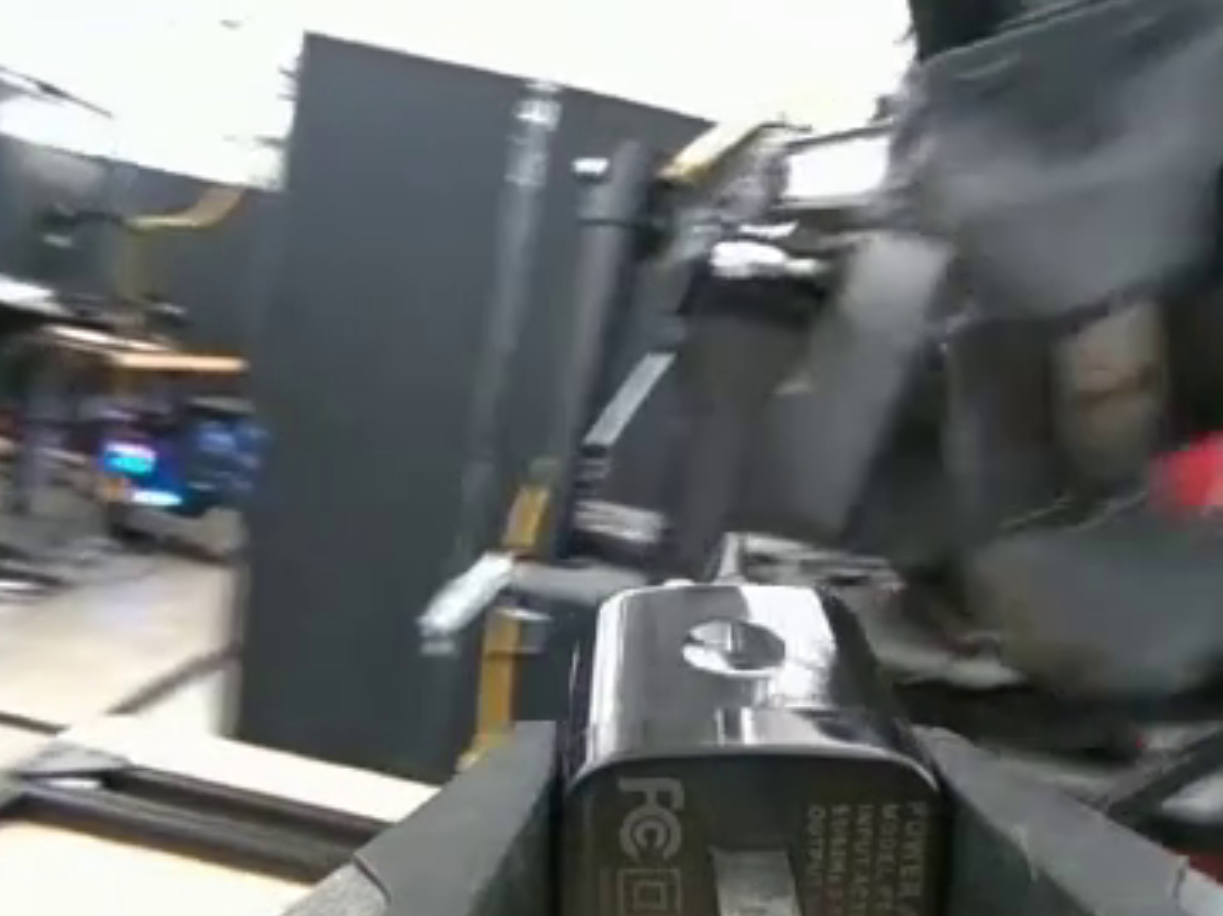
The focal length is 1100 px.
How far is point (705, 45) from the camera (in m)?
2.914
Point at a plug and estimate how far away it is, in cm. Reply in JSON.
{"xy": [753, 806], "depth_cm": 8.8}
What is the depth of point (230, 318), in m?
4.181
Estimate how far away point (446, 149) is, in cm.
239.5
